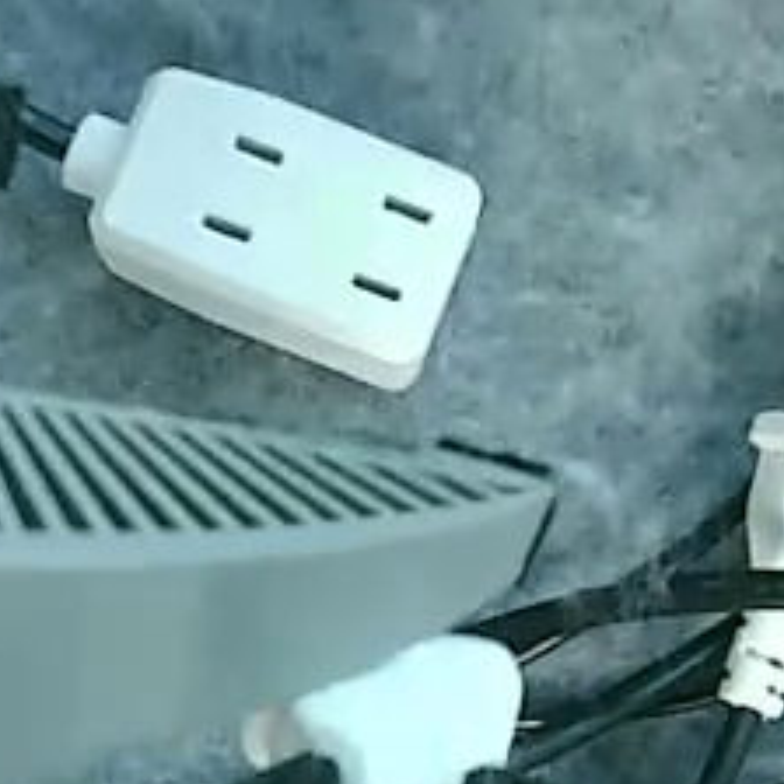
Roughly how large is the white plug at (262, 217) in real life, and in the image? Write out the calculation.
Actual span ~ 5.6 cm
Opposite edges: (75, 143), (449, 291)
Apparent span = sqrt((449 - 75)**2 + (291 - 143)**2) = 402 px
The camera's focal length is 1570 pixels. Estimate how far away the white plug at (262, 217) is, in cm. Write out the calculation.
Distance = focal length * actual span / apparent span = 1570 * 5.6 / 402 = 21.9 cm
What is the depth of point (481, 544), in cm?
13.9
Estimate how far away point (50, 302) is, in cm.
23.6
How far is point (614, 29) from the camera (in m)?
0.242
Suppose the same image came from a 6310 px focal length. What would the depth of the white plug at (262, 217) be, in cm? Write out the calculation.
Distance = focal length * actual span / apparent span = 6310 * 5.6 / 402 = 87.9 cm
